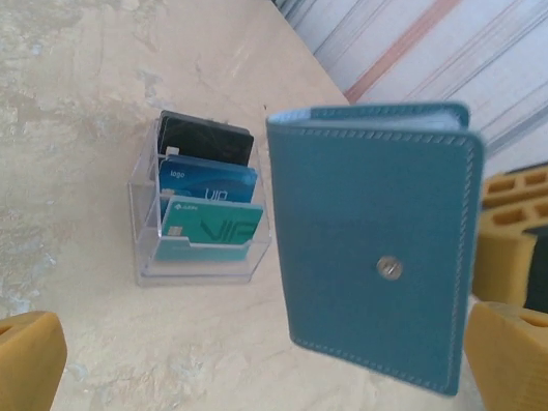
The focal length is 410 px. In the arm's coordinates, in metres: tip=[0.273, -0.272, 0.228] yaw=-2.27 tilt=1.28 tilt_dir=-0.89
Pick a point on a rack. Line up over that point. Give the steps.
Rack: pixel (143, 211)
Where the gripper would land: below the image
Offset right in the image ~ 0.012 m
Offset up in the image ~ 0.175 m
Image right, in the arm's axes = (cos(yaw), sin(yaw)) = (cos(-2.27), sin(-2.27)) = (-0.644, -0.765)
Image up, in the arm's axes = (-sin(yaw), cos(yaw)) = (0.765, -0.644)
Move = offset right * image right + offset up * image up = 0.012 * (-0.644, -0.765) + 0.175 * (0.765, -0.644) = (0.126, -0.122) m
New position = tip + move = (0.273, -0.272) + (0.126, -0.122) = (0.399, -0.394) m
Length of the move = sqrt(0.126**2 + (-0.122)**2) = 0.175 m
Lined up before moving (within 0.02 m)? 0.175 >= 0.02, so no
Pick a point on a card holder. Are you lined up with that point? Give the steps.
Card holder: pixel (375, 243)
Where the gripper would land: below the image
Offset right in the image ~ 0.051 m
Offset up in the image ~ 0.045 m
Image right, in the arm's axes = (cos(yaw), sin(yaw)) = (cos(-2.27), sin(-2.27)) = (-0.644, -0.765)
Image up, in the arm's axes = (-sin(yaw), cos(yaw)) = (0.765, -0.644)
Move = offset right * image right + offset up * image up = 0.051 * (-0.644, -0.765) + 0.045 * (0.765, -0.644) = (0.002, -0.068) m
New position = tip + move = (0.273, -0.272) + (0.002, -0.068) = (0.275, -0.340) m
Length of the move = sqrt(0.002**2 + (-0.068)**2) = 0.068 m
Lined up (within 0.02 m)? 0.068 >= 0.02, so no
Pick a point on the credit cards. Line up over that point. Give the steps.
Credit cards: pixel (205, 205)
Where the gripper would land: below the image
Offset right in the image ~ 0.048 m
Offset up in the image ~ 0.166 m
Image right, in the arm's axes = (cos(yaw), sin(yaw)) = (cos(-2.27), sin(-2.27)) = (-0.644, -0.765)
Image up, in the arm's axes = (-sin(yaw), cos(yaw)) = (0.765, -0.644)
Move = offset right * image right + offset up * image up = 0.048 * (-0.644, -0.765) + 0.166 * (0.765, -0.644) = (0.096, -0.144) m
New position = tip + move = (0.273, -0.272) + (0.096, -0.144) = (0.369, -0.416) m
Length of the move = sqrt(0.096**2 + (-0.144)**2) = 0.173 m
Lined up before moving (within 0.02 m)? 0.173 >= 0.02, so no
